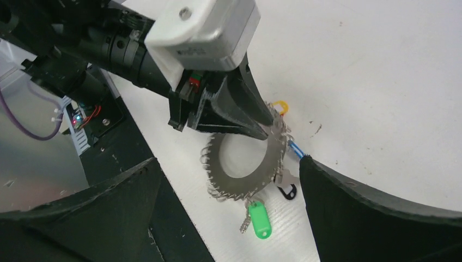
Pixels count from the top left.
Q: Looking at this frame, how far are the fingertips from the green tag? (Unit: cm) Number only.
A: 19.4
